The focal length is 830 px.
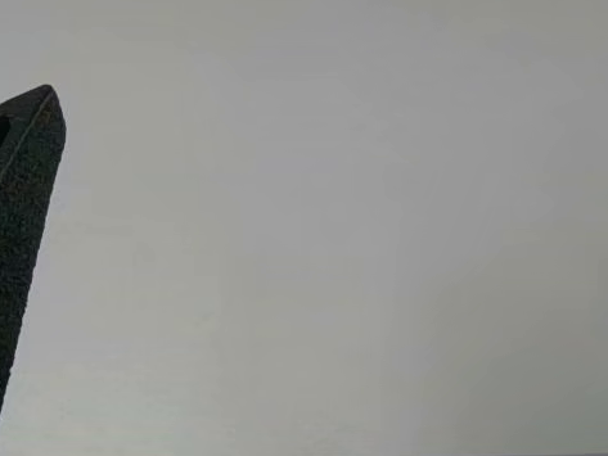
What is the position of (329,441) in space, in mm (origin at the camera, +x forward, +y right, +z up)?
(231, 7, -57)

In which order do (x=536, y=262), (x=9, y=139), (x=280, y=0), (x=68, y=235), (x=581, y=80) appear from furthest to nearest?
(x=280, y=0) > (x=581, y=80) > (x=68, y=235) > (x=536, y=262) > (x=9, y=139)

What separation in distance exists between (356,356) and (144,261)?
0.078 meters

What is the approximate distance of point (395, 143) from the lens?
300 millimetres

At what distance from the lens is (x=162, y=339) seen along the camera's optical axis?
0.256 meters

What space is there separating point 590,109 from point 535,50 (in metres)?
0.039

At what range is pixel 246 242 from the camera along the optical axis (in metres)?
0.277

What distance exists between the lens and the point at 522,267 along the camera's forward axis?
261 millimetres

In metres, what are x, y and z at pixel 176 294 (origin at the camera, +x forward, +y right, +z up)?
(0.266, -0.040, -0.020)

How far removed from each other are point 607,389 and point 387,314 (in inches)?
2.58

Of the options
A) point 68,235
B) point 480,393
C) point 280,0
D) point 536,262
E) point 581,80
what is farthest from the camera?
point 280,0

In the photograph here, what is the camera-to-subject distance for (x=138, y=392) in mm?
246

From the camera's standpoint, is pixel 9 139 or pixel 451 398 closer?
pixel 9 139

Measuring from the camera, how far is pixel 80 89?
33.3 centimetres

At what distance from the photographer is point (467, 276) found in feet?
0.857

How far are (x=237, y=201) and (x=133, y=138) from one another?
0.054 metres

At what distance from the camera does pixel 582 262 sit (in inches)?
10.24

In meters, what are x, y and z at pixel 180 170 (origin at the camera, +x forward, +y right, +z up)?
(0.300, -0.044, 0.021)

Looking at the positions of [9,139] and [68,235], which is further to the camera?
[68,235]

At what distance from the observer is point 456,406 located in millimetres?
234

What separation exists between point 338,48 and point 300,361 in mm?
145

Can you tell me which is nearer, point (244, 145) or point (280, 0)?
point (244, 145)

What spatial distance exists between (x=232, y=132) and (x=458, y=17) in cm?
11.2
